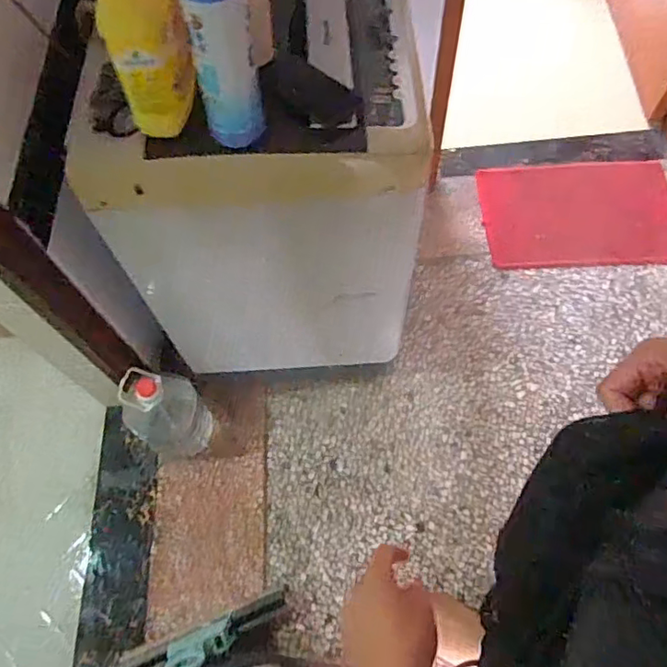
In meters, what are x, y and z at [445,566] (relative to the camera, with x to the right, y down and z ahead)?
(0.257, 0.530, 1.341)

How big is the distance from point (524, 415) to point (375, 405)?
38.2cm

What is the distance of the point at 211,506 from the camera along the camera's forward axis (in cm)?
142.4

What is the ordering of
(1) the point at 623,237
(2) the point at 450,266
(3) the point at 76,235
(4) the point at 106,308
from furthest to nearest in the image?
(1) the point at 623,237 → (2) the point at 450,266 → (4) the point at 106,308 → (3) the point at 76,235

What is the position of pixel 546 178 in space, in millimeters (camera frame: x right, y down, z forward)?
(695, -511, 1834)

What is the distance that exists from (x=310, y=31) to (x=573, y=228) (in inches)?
52.18

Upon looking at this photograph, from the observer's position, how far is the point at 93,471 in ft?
4.999

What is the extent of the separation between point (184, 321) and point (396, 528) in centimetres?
69.9

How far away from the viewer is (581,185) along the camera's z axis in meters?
1.835

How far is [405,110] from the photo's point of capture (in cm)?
81.4

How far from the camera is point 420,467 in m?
1.446

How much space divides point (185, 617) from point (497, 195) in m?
1.492

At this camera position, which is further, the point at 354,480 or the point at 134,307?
the point at 354,480

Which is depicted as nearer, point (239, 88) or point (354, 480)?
point (239, 88)

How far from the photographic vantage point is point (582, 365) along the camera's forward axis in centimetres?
153.6

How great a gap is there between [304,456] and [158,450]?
1.218 ft

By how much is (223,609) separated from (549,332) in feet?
3.571

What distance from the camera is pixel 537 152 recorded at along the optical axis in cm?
182.3

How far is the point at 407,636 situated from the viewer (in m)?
0.467

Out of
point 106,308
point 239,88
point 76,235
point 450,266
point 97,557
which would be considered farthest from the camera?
point 450,266

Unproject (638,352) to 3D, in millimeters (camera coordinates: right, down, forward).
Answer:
(222, 13, 417)

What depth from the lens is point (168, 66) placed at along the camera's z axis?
64.5 centimetres
